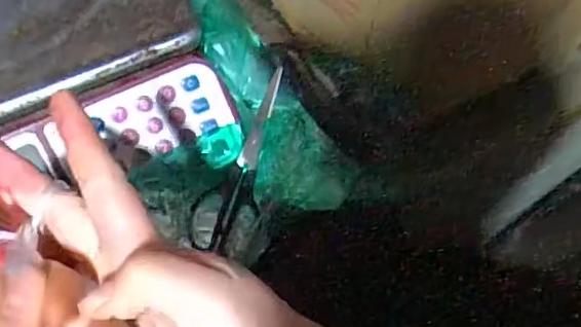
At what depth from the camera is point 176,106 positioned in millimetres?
456

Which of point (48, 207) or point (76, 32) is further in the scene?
point (76, 32)

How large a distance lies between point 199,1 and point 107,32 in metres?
0.075

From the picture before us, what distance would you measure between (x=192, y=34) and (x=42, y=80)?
11.2 centimetres

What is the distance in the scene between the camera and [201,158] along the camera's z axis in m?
0.460

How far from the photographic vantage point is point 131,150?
45.0 cm

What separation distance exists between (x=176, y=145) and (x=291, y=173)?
9.2 cm

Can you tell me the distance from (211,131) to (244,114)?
2.9 cm

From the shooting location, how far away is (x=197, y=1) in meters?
0.470

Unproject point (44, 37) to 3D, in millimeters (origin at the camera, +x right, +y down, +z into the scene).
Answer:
(-183, -94, 445)

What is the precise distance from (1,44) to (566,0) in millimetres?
464

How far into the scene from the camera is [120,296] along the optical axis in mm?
205

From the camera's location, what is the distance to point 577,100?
1.749 feet

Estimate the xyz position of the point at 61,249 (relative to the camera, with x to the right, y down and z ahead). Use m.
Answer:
(-0.094, 0.035, 0.246)

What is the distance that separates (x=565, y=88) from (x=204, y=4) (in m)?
0.326

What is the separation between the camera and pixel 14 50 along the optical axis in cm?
43.8

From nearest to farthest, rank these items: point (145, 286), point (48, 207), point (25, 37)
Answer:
1. point (145, 286)
2. point (48, 207)
3. point (25, 37)

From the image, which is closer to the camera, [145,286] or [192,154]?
[145,286]

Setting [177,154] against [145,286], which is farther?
[177,154]

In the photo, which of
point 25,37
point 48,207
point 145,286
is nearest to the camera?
point 145,286

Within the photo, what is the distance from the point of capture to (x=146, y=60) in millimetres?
439

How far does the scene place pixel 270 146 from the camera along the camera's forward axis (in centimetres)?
47.3

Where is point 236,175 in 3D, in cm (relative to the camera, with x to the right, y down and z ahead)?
(-4.1, 0.9, 45.9)
